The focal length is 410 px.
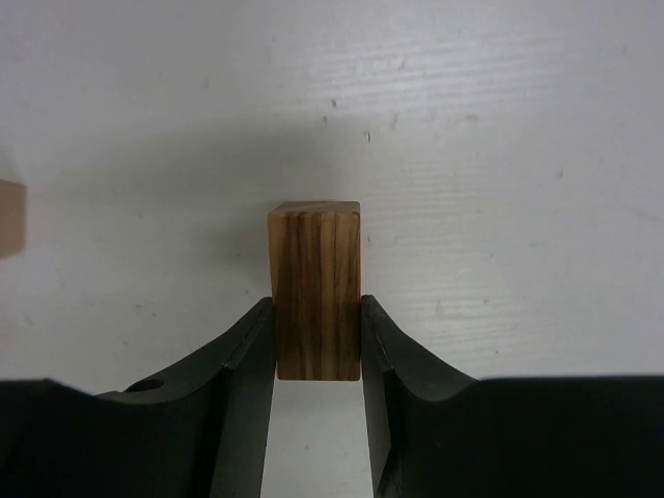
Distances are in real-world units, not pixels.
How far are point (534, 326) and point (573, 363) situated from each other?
1.24 inches

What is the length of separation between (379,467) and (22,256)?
0.179 metres

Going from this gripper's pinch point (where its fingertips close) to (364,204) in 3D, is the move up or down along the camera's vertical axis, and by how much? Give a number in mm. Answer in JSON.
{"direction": "up", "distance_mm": 40}

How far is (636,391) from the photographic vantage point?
33 mm

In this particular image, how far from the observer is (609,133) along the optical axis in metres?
0.172

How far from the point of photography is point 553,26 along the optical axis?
0.523 ft

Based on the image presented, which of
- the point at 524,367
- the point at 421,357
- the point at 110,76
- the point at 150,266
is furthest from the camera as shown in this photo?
the point at 524,367

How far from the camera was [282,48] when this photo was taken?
0.159m

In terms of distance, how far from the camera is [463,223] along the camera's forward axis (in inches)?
7.15

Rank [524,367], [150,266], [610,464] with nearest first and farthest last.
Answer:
1. [610,464]
2. [150,266]
3. [524,367]

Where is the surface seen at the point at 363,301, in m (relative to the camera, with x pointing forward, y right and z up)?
(0.136, 0.010, -0.016)

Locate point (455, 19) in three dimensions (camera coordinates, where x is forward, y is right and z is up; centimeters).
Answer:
(15.8, 4.7, 9.0)

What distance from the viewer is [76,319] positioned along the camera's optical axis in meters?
0.189

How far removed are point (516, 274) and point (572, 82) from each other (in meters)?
0.084

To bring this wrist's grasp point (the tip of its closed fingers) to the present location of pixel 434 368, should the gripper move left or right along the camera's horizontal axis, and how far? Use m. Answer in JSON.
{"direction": "right", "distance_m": 0.025}

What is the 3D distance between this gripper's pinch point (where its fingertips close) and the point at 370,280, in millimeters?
45

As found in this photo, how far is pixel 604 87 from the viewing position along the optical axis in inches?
6.57

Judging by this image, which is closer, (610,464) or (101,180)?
(610,464)

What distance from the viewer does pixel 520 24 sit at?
0.521 ft

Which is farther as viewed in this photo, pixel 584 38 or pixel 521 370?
pixel 521 370

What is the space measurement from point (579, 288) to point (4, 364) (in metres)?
0.277

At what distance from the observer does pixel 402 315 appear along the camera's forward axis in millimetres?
194

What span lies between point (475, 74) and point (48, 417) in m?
0.175

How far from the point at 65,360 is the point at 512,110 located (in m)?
0.233

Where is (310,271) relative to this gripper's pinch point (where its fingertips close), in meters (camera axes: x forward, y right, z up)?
(-0.015, -0.002, 0.013)

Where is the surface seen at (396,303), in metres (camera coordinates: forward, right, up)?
(0.192, 0.029, -0.024)

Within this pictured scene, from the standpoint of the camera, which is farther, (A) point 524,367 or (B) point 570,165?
(A) point 524,367
